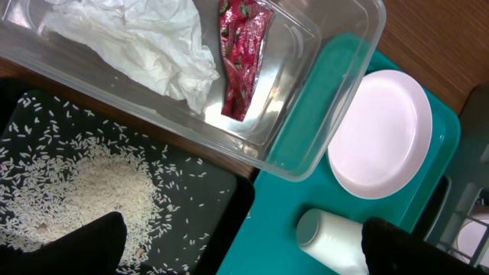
jaw tips to the white tissue seen at (x=143, y=33) forward along the gripper's pointing direction (centimeters): 18
the red wrapper ahead of fingertips along the gripper's pointing direction (centimeters): 21
the white tissue seen at (x=143, y=33) L-R distance from jaws (centimeters; count right as positive): -10
wrist-cam TCP alignment to the red wrapper (centimeters; positive means right and up): [+0, +7]
Gripper-view vertical move to the white tissue seen at (x=143, y=33): up
